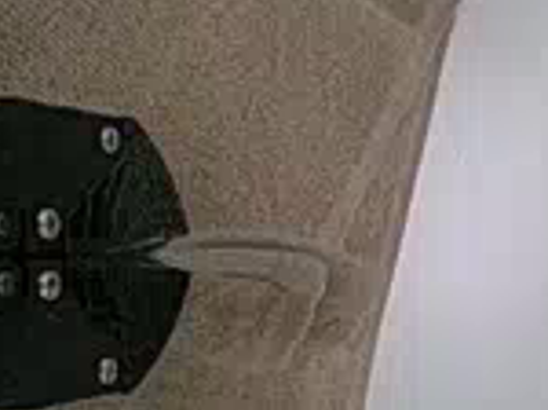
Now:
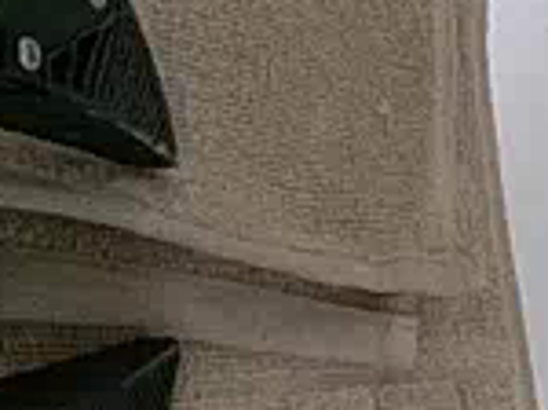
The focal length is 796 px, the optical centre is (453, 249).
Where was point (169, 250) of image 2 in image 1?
out of view
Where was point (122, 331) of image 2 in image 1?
out of view
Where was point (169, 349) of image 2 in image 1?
out of view
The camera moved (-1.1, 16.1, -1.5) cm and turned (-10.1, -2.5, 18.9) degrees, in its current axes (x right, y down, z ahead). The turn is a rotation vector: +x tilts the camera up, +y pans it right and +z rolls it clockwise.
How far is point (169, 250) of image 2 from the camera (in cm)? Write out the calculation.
Same point in image 1: out of view, so can't triangulate
Depth ≈ 20.5 cm
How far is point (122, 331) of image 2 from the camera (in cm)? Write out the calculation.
Same point in image 1: out of view, so can't triangulate
Depth ≈ 20.0 cm
